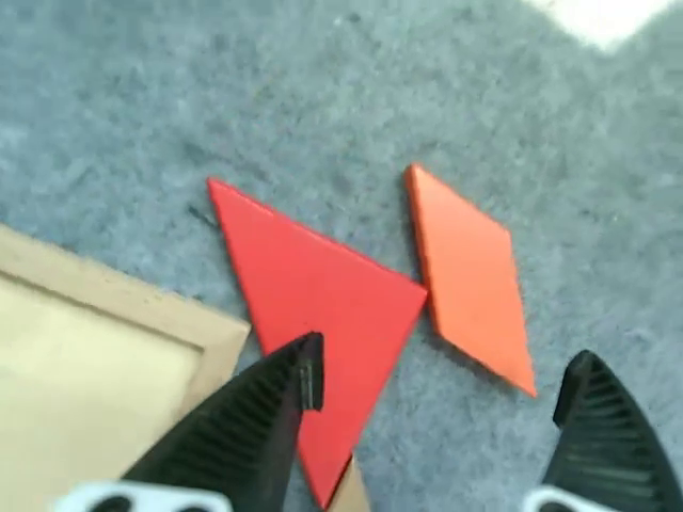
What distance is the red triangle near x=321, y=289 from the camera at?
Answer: 137mm.
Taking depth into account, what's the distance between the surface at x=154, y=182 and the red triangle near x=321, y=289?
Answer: 56mm.
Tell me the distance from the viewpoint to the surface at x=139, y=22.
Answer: 134mm.
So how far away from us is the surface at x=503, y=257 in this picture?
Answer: 139mm.
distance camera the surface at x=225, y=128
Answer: 137mm.
